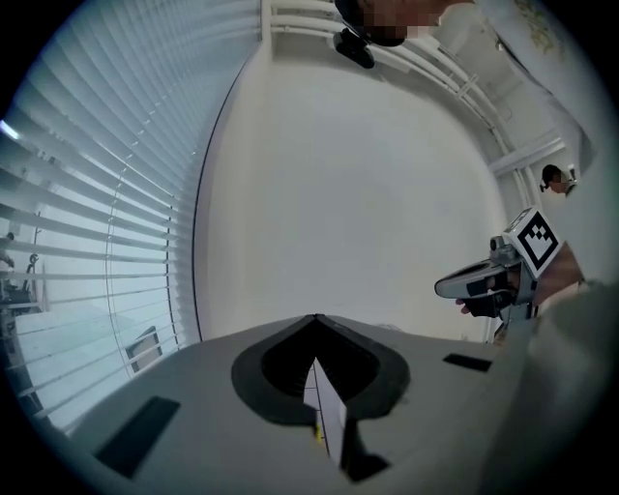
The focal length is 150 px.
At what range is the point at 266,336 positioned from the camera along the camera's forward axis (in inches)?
2.88

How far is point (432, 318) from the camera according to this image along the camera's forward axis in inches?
23.31

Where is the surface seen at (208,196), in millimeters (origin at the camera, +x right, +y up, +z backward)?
(-229, 111, -278)

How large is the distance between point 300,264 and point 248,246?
214mm

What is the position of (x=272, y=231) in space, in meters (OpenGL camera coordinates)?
(-0.150, 0.057, -0.551)

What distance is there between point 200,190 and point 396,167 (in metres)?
0.83

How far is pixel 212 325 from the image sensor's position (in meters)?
0.25

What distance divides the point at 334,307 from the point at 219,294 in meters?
0.41

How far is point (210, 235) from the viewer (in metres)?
0.32

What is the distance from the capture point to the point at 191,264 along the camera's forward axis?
0.761 ft

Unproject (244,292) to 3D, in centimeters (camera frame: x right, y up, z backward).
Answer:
(-25.6, -17.7, -51.6)

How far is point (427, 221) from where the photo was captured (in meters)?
0.63

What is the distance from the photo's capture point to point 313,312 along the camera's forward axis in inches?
21.32

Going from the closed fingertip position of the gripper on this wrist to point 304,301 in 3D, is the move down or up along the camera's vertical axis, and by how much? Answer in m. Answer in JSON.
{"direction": "down", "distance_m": 0.159}

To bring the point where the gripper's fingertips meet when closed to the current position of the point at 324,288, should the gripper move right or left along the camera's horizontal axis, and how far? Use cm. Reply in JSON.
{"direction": "right", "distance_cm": 4.4}

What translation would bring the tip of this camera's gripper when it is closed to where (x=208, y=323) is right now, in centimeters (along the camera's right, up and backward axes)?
(-21.9, -10.6, -13.4)

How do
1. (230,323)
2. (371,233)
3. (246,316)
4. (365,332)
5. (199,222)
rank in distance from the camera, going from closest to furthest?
(365,332) → (199,222) → (230,323) → (246,316) → (371,233)

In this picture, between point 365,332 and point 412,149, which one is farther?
point 412,149

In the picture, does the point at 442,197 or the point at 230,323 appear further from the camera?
the point at 442,197

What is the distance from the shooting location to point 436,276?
0.61m

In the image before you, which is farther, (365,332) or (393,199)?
(393,199)

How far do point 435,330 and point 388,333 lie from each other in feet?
3.02

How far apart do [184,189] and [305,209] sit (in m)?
0.41

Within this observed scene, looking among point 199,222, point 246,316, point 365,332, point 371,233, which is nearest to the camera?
point 365,332

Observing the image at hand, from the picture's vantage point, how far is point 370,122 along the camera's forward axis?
0.66 m

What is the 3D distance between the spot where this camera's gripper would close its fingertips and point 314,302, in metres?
0.47

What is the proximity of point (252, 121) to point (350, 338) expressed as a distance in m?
0.89
